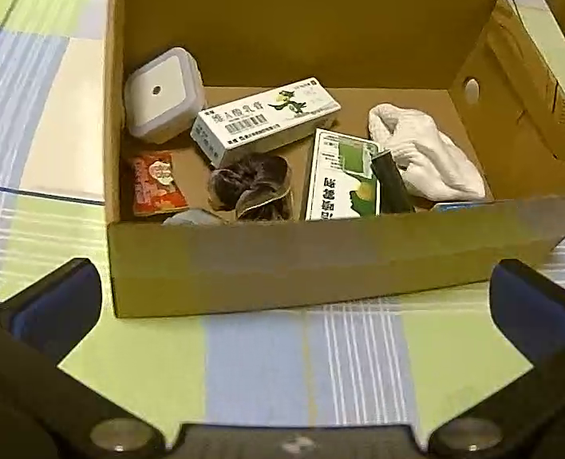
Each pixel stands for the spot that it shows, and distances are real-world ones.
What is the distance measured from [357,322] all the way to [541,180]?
18.8 centimetres

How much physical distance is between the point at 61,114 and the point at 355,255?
0.28 m

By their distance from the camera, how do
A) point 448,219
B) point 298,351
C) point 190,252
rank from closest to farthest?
point 190,252, point 448,219, point 298,351

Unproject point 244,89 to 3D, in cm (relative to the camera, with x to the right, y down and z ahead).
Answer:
(-3.4, -12.5, 51.9)

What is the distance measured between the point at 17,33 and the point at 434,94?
41.4cm

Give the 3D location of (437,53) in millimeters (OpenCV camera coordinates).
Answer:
(146, -162, 528)

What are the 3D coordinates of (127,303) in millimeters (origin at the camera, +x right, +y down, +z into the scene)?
(-98, 49, 371)

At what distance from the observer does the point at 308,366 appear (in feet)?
1.34

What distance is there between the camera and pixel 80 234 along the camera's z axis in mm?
421

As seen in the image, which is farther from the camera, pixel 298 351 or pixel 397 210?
pixel 397 210

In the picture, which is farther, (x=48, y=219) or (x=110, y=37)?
(x=48, y=219)

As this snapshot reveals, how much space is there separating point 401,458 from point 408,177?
424 millimetres

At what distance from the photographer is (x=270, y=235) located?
31.6 cm

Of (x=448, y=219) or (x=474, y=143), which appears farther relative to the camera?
(x=474, y=143)

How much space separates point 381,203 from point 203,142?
0.14m

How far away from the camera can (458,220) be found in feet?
1.15

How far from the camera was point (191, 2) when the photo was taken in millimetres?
423

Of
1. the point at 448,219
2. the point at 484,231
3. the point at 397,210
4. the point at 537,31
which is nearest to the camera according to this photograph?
the point at 448,219

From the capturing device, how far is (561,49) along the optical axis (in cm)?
67.1

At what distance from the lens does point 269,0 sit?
0.44 metres

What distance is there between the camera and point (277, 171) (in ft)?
1.45

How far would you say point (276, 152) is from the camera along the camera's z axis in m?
0.49

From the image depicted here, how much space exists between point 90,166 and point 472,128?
34.9 centimetres
